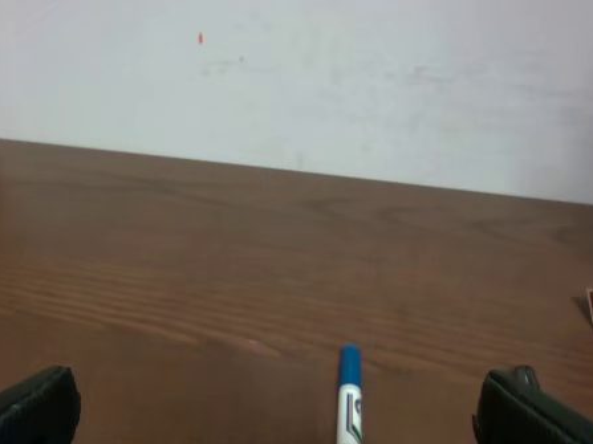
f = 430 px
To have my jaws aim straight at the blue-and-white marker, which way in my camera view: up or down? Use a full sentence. In the gripper's camera frame, the direction toward the blue-and-white marker is down.
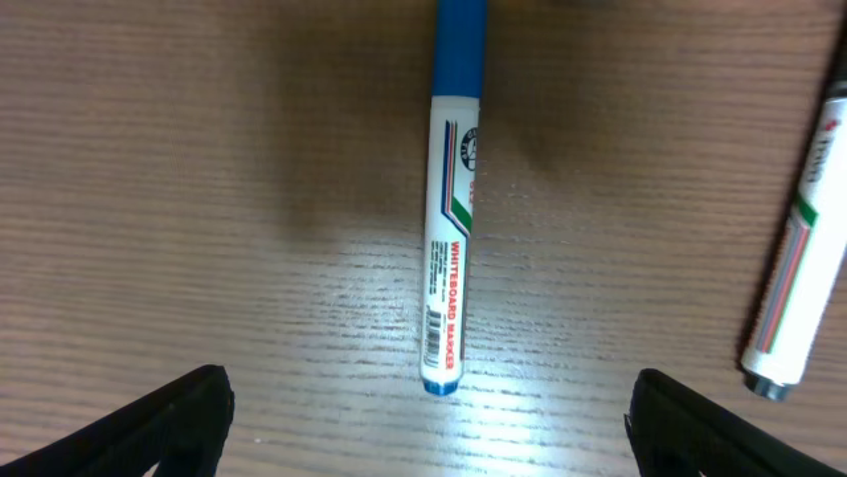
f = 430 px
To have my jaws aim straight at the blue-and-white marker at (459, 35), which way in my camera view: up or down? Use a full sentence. In the gripper's camera frame, the direction toward the blue-and-white marker is up.
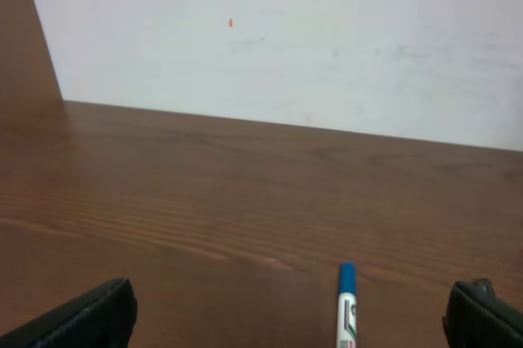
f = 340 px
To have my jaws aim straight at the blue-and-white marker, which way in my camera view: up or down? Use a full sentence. In the gripper's camera frame, the direction toward the blue-and-white marker is down.
